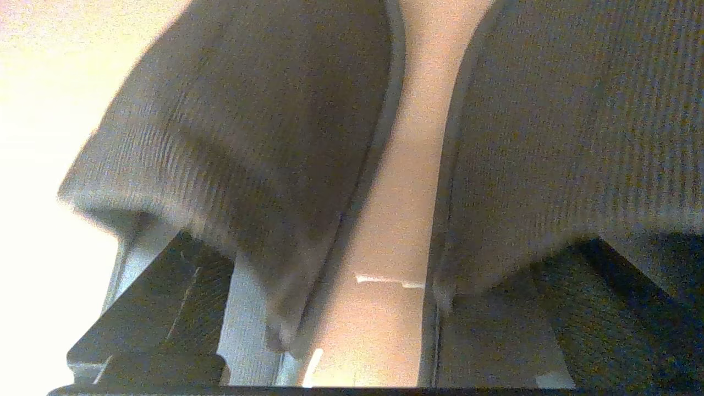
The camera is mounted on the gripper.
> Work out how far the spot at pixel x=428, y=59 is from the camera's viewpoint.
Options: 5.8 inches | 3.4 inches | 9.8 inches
5.8 inches
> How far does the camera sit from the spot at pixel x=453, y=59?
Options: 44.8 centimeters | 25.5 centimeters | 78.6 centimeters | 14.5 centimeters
14.5 centimeters
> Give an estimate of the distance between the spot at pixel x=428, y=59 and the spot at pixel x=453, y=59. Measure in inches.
0.4 inches
